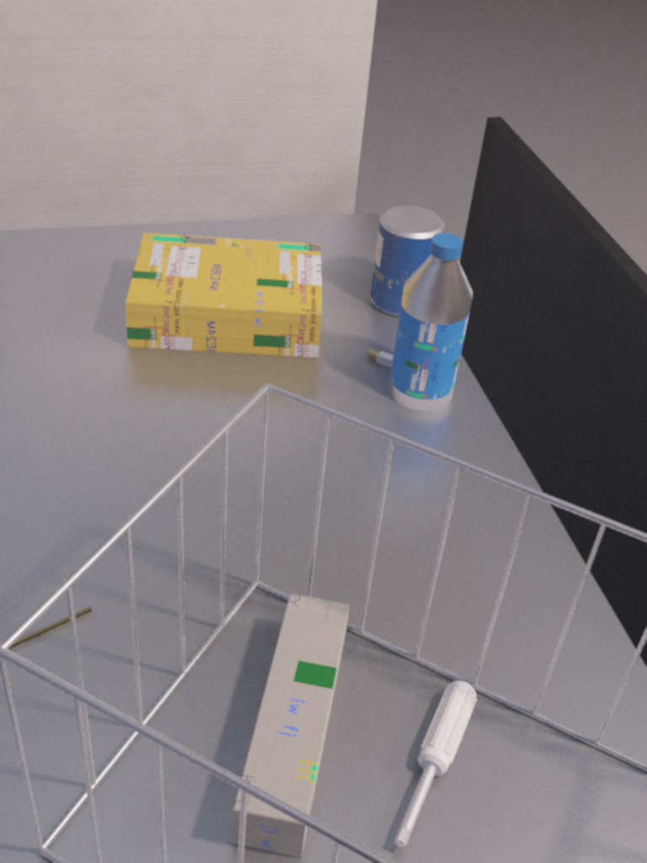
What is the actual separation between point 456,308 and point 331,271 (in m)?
0.312

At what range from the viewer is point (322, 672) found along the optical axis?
715 millimetres

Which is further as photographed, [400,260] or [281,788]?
[400,260]

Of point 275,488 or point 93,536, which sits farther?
point 275,488

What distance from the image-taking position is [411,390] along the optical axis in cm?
101.8

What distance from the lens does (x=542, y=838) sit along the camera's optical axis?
0.678m

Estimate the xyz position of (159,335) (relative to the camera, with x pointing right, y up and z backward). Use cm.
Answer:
(-17.7, 10.4, -106.5)

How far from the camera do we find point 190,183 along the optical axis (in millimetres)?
1415

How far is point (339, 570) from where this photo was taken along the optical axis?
33.49 inches

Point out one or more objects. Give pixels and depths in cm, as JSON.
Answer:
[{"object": "plug", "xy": [381, 357], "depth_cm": 108.3}, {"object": "bottle", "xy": [431, 329], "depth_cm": 96.6}]

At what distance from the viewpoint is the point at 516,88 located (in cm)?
347.7

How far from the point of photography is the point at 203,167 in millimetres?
1404

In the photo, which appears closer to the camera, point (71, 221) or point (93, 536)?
point (93, 536)

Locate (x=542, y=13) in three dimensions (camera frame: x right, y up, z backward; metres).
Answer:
(0.924, 1.764, -4.175)

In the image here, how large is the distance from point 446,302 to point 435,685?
1.217 feet

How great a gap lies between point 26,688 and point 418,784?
0.296m

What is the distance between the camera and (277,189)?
145.4 centimetres

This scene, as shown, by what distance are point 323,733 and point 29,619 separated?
0.245m
